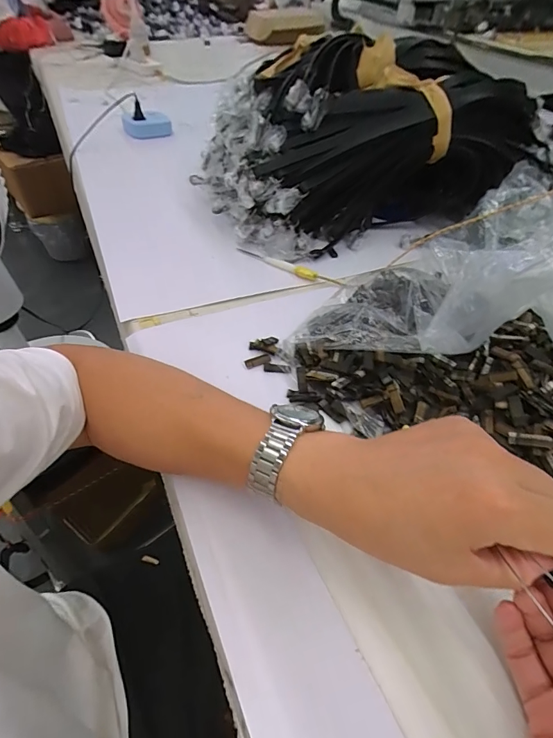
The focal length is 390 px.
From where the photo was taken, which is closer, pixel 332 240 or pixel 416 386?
pixel 416 386

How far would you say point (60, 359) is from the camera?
1.012 ft

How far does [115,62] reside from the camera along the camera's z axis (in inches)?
48.65

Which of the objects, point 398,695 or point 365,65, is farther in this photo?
point 365,65

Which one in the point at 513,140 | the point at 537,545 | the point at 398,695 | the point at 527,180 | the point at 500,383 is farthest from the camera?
the point at 513,140

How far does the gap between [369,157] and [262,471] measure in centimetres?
47.4

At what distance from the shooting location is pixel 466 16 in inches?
51.12

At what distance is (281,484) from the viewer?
0.254 m

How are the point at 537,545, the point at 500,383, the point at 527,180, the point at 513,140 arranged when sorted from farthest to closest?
the point at 513,140 → the point at 527,180 → the point at 500,383 → the point at 537,545

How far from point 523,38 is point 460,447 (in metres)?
1.555

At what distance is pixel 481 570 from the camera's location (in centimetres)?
20.8

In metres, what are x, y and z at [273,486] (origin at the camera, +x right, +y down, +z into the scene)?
(-0.002, 0.077, 0.259)

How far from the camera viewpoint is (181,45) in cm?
150.9

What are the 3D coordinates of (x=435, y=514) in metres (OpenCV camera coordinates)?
(0.078, 0.072, 0.193)

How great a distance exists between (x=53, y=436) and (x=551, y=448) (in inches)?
14.92

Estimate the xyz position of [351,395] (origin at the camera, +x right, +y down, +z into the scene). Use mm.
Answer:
(73, 26, 385)

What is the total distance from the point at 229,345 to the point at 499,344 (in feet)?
0.996

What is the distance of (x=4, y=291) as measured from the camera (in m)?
0.558

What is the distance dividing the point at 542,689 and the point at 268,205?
0.547 m

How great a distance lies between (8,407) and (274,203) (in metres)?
0.420

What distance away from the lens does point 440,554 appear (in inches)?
8.04

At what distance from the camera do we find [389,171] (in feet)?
1.835

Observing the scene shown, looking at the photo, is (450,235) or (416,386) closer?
(416,386)
